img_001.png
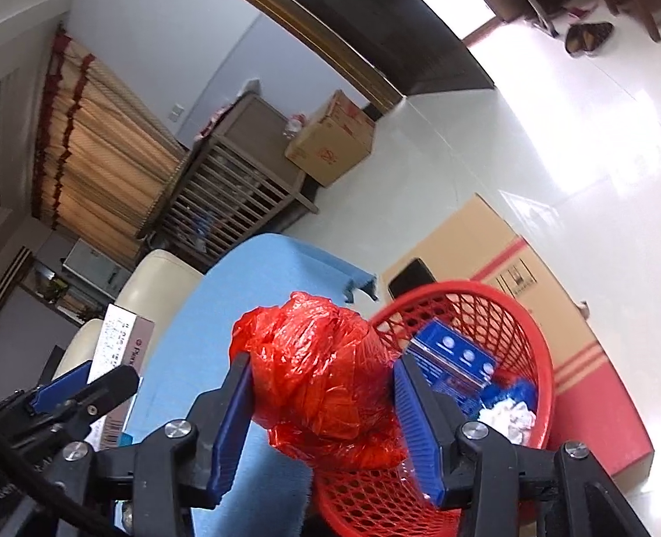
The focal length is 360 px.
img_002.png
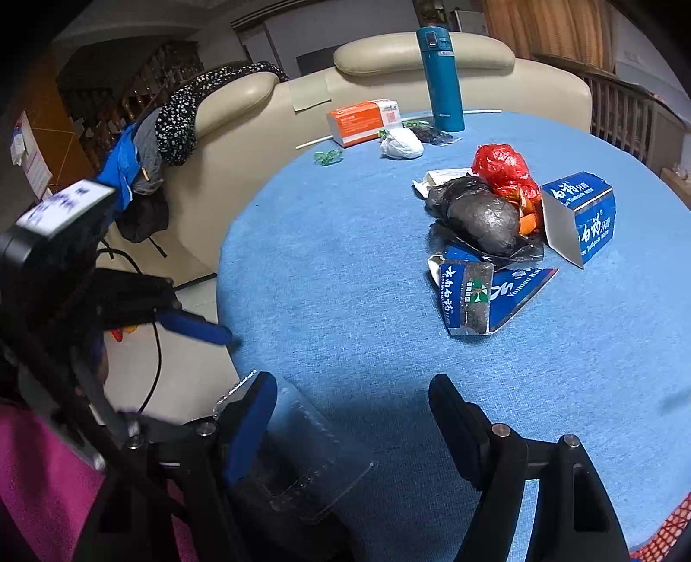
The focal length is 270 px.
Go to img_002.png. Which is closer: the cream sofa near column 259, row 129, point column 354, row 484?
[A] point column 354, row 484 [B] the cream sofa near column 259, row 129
A
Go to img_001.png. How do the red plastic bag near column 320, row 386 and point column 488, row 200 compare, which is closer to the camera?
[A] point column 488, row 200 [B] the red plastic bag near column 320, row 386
B
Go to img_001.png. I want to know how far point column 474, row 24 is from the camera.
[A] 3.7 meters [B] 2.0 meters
B
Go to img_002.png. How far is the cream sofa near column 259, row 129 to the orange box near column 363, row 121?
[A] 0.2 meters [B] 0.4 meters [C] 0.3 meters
B
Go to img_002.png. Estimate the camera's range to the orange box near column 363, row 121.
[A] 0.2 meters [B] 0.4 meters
B
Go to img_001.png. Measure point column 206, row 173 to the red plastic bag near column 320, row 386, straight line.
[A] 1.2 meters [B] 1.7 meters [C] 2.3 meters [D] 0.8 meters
C
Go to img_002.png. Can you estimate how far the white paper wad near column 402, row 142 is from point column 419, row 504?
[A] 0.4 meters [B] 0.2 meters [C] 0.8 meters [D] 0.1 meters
A
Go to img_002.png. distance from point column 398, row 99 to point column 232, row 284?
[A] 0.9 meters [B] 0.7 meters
B
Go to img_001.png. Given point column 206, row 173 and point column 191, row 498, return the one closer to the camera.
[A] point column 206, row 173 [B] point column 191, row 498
B
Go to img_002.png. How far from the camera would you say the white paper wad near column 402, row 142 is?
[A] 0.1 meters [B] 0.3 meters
B
